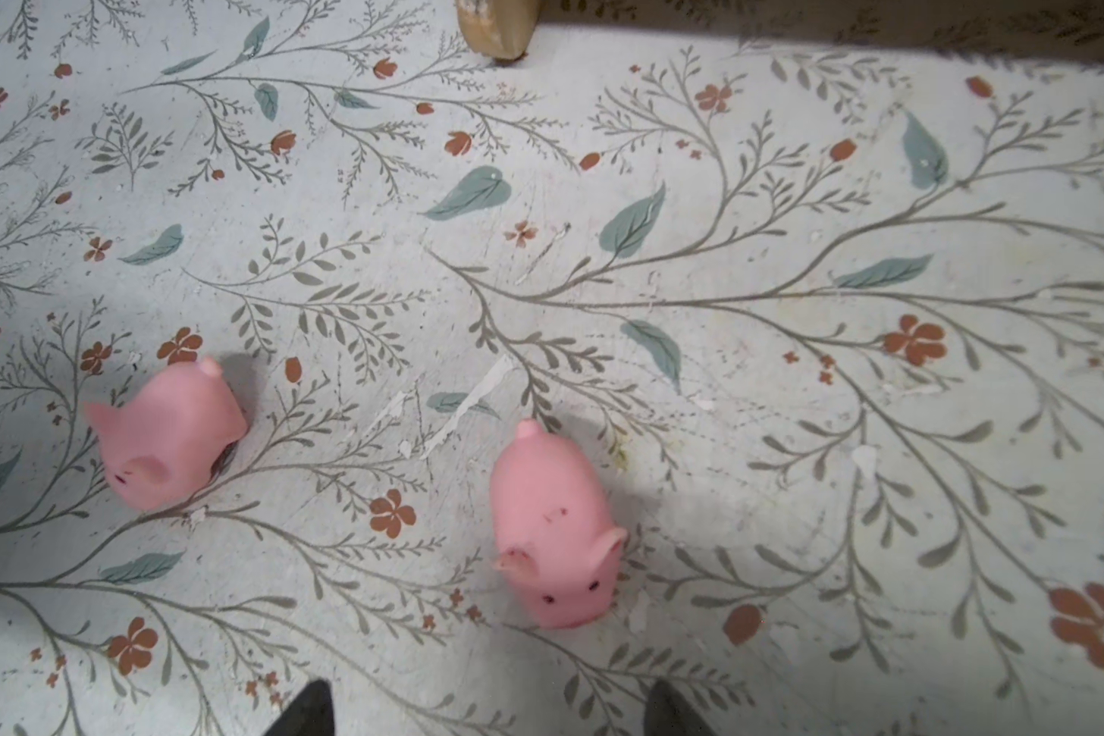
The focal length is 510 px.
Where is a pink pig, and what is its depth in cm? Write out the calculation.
Pixel: (559, 540)
Endpoints: (499, 550), (604, 496)
Apparent size = sqrt((604 - 499)**2 + (550 - 496)**2) = 118 px
True size ~ 2.9 cm
Depth = focal length * true size / apparent size = 510 * 2.9 / 118 = 12.5 cm
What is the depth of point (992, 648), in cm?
12.4
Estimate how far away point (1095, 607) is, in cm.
12.3
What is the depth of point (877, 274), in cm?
15.8
